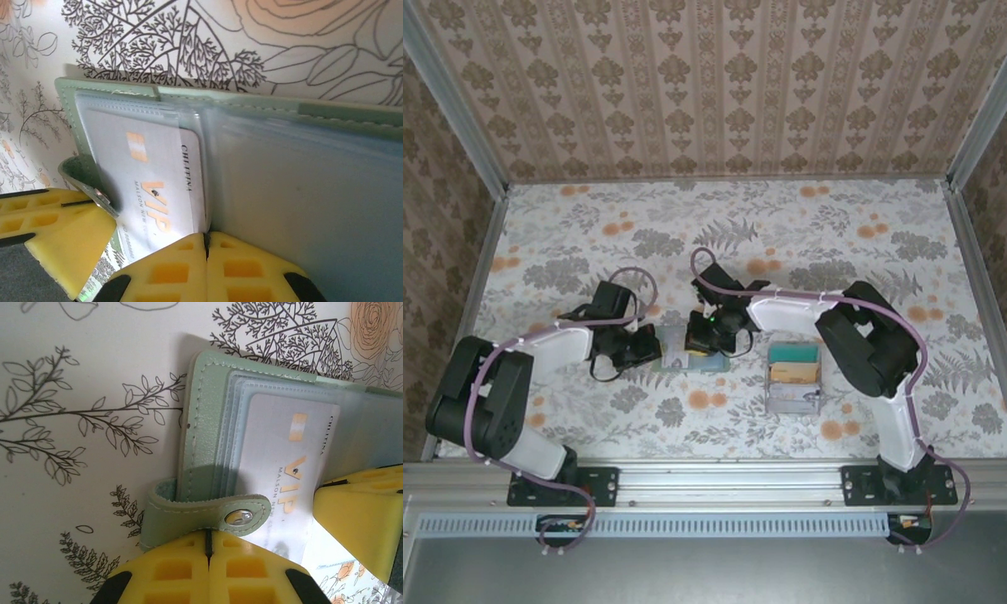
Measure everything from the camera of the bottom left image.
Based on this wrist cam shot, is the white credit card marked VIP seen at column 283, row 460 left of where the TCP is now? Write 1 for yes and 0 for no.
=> 0
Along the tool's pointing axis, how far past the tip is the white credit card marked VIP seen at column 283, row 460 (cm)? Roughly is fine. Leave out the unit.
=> 2
